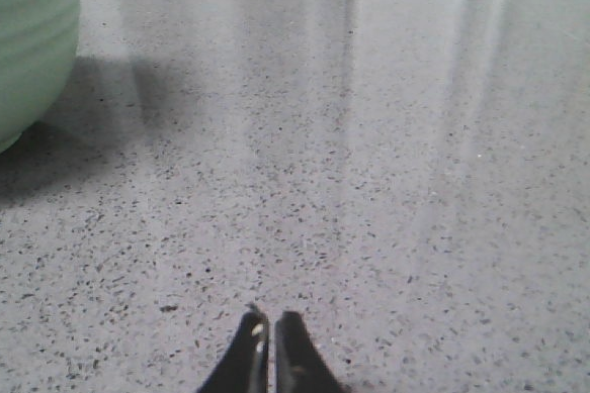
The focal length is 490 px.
Relative to the gripper, how far over to the left or right is the bowl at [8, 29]? Roughly is fine.
left by 0.11 meters
How far ahead of the fingertips, along the gripper's axis, is the bowl? Roughly is fine.
0.12 meters
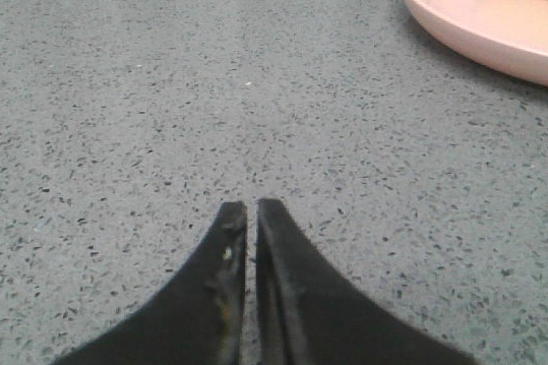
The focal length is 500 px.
Relative to the gripper, how far over to the left or right is the plate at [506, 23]? Roughly is fine.
right by 0.16 meters
How far ahead of the fingertips, along the gripper's axis, is the plate? Roughly is fine.
0.20 meters
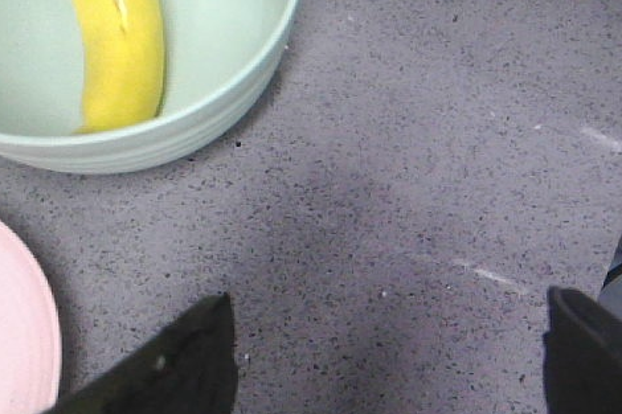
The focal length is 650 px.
Relative to the gripper, how far over to the left or right is the pink plate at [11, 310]? Roughly is fine.
left by 0.17 meters
How far ahead of the fingertips, along the gripper's axis, is the pink plate? Roughly is fine.
0.17 meters
